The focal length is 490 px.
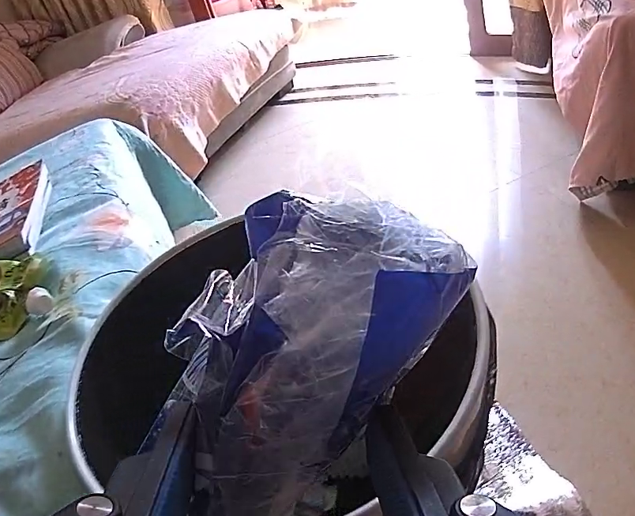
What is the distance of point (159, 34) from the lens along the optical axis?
197.1 cm

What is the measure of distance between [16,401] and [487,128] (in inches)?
56.76

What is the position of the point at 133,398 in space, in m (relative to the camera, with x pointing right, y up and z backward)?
(-0.101, -0.077, -0.247)

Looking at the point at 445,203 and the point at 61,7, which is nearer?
the point at 445,203

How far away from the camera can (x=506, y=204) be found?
1.082 meters

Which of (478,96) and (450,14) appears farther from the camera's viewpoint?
(450,14)

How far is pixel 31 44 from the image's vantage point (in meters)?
2.136

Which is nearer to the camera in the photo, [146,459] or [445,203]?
[146,459]

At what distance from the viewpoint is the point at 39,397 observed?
0.238 meters

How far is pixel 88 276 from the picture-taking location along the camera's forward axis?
32.7 centimetres

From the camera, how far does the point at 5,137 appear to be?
1.478 m

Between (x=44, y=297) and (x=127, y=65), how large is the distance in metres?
1.561

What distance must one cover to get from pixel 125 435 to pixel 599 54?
1029 mm

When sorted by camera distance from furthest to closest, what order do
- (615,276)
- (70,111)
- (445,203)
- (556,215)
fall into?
(70,111)
(445,203)
(556,215)
(615,276)

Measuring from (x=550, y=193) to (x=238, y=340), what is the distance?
1.135 m

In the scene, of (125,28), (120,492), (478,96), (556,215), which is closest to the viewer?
(120,492)

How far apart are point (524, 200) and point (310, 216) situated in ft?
3.557

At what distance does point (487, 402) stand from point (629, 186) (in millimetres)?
1116

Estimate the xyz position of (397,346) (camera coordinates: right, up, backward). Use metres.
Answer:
(0.018, -0.019, -0.105)

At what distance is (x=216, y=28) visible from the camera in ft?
5.561

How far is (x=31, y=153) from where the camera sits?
634 millimetres

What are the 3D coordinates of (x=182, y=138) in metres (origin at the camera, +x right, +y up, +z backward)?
(-0.372, 0.339, -1.303)

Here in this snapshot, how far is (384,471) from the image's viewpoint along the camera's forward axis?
0.305 feet
